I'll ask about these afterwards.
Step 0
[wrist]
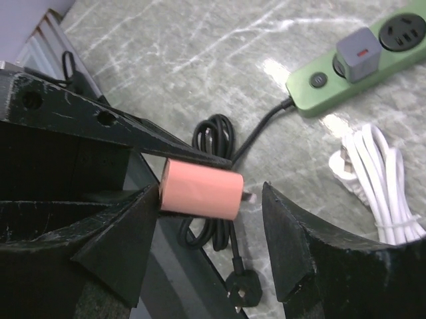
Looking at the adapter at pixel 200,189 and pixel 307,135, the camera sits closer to the adapter at pixel 200,189.
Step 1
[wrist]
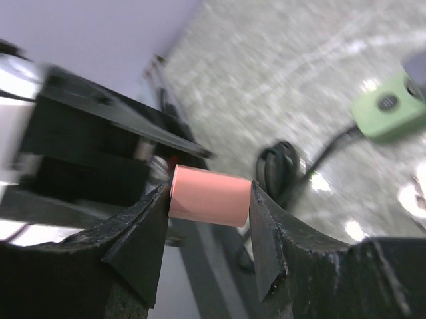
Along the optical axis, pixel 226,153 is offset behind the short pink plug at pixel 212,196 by 28 centimetres.
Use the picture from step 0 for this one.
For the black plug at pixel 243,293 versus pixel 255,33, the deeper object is pixel 255,33.
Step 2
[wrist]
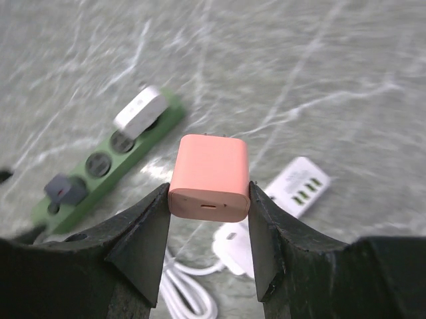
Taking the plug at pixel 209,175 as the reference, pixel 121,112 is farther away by 16 centimetres.
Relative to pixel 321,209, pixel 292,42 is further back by 7 centimetres.
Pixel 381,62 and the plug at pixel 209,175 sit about 37 centimetres from each other.
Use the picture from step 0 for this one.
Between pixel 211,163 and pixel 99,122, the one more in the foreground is pixel 99,122.
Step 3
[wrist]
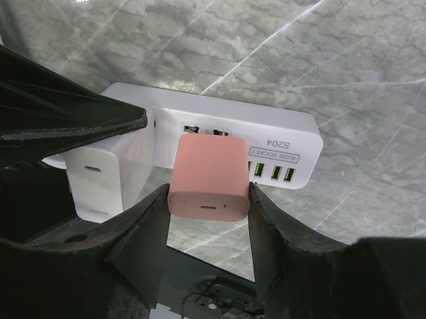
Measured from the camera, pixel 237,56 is 18 centimetres away.
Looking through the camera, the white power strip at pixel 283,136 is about 17 centimetres away.
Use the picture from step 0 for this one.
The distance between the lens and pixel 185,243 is 32 centimetres.
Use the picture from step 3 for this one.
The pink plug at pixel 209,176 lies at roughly 13 centimetres from the camera.
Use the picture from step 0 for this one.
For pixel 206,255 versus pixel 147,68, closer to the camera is pixel 206,255.
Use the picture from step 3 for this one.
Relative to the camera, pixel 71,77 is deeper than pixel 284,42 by 3 centimetres.
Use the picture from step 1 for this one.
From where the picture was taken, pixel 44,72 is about 17 centimetres away.
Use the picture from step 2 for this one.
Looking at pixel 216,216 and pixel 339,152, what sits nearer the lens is pixel 216,216.
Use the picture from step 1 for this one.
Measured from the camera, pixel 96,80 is 68 centimetres away.
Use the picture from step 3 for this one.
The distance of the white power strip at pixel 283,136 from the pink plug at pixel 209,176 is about 6 centimetres.
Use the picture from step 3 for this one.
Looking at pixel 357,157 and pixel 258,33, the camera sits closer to pixel 258,33.
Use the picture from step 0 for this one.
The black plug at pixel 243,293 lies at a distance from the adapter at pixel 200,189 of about 19 centimetres.
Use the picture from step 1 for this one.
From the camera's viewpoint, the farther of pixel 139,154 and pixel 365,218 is pixel 365,218.
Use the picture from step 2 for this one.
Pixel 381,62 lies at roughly 37 centimetres from the camera.
